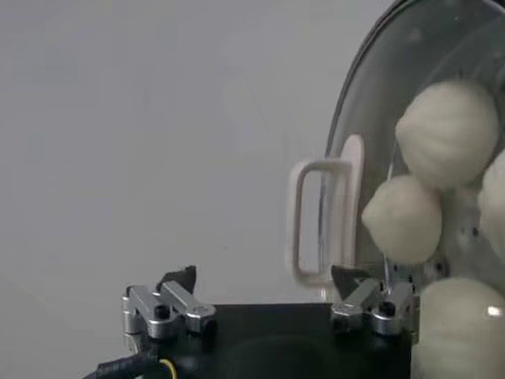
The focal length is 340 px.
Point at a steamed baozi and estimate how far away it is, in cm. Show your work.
Location: (448, 128)
Opposite edges: (419, 178), (480, 86)
Size in the image = √((480 - 419)² + (178 - 86)²) = 110 px
Physical size ≈ 7.4 cm
Depth = focal length · physical size / size in the image = 340 · 7.4 / 110 = 22.9 cm
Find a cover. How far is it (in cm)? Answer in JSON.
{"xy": [367, 83], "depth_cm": 30.1}
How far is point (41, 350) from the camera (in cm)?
54.2
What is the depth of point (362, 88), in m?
0.31
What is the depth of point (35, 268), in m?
0.54
